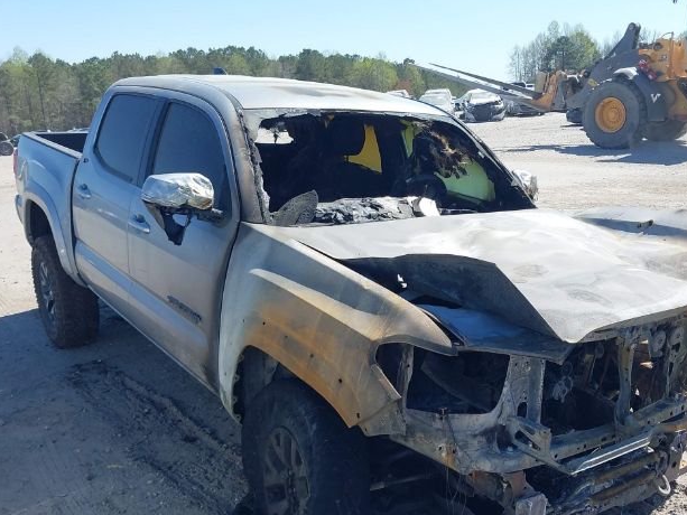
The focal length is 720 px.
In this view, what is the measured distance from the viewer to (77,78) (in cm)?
5001

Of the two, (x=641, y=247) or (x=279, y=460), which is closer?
(x=279, y=460)

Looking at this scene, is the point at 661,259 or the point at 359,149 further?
the point at 359,149

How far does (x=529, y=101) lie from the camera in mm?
23400

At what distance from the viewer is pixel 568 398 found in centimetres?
297

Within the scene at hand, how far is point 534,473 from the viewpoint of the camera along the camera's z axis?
2.91 meters

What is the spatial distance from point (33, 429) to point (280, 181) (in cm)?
219

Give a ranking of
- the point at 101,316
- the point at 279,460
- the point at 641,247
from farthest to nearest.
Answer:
the point at 101,316
the point at 641,247
the point at 279,460

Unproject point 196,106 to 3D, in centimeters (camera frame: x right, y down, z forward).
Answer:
(-79, -81, 392)

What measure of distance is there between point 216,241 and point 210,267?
126 millimetres

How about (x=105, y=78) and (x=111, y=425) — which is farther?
(x=105, y=78)

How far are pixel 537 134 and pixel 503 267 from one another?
2277 centimetres

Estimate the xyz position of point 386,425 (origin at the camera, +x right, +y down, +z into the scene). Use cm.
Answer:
(15, 59, 247)

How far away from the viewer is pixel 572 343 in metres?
2.37

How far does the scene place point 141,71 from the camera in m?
50.6

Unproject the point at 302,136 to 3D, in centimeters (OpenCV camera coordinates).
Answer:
(-25, -72, 433)

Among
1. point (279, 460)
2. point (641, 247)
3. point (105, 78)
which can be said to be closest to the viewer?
point (279, 460)

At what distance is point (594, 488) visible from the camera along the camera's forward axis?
2838 mm

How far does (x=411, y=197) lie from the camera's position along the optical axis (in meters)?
4.17

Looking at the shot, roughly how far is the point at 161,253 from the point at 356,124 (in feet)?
4.65

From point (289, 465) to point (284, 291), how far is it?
2.30 ft

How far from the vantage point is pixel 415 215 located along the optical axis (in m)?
3.96

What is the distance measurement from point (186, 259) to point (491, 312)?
5.38 ft
